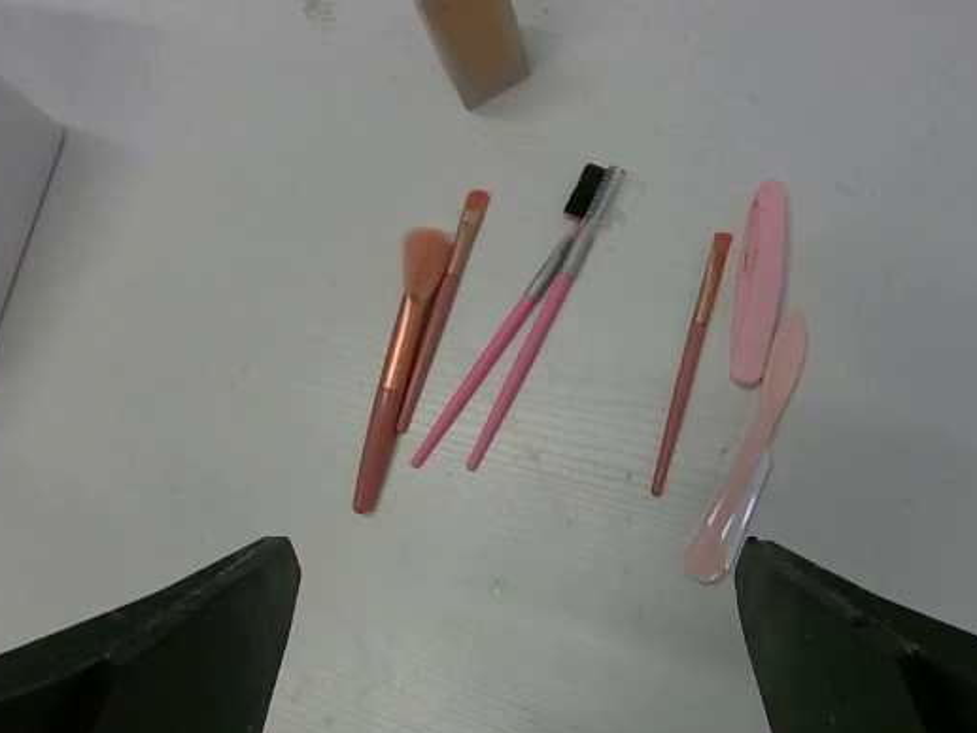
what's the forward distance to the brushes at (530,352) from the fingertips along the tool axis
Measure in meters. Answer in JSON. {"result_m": 0.136}
